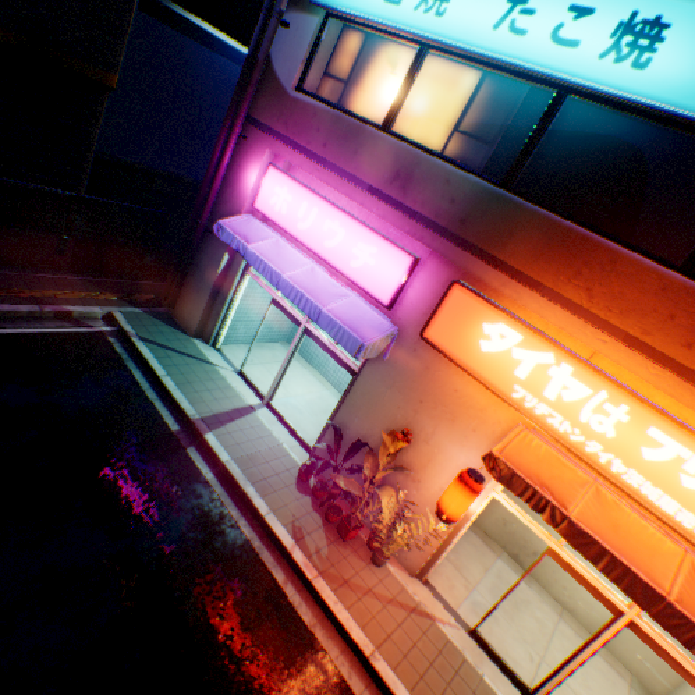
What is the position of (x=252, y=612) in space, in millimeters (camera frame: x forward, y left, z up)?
(6912, 1459, -4002)

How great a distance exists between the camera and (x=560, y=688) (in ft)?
27.2

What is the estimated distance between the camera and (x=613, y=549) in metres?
6.12

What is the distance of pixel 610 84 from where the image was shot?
19.9 feet

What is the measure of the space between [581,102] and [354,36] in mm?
5121

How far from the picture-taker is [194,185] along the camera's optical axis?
27549 mm

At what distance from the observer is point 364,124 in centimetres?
852

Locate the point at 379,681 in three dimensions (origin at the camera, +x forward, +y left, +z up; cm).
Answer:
(689, -45, -495)

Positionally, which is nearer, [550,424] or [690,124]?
[690,124]

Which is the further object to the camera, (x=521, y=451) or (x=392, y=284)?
(x=392, y=284)

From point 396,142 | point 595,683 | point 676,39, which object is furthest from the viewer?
point 595,683

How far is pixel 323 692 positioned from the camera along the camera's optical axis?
6.47 m

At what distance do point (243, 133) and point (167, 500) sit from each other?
8.40 meters

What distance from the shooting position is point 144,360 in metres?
10.5

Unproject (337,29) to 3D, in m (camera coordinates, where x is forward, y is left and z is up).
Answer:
(9.49, 0.23, 7.00)

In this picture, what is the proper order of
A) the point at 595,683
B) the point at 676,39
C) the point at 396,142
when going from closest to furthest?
the point at 676,39
the point at 396,142
the point at 595,683

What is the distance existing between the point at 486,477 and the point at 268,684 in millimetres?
4461

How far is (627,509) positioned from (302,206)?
7.91 m

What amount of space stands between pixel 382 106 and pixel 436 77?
1.21 m

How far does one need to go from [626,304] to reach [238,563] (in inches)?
279

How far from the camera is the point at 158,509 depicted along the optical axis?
24.8ft

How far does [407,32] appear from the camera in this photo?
7.75 meters

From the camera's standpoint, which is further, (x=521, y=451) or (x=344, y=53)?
(x=344, y=53)
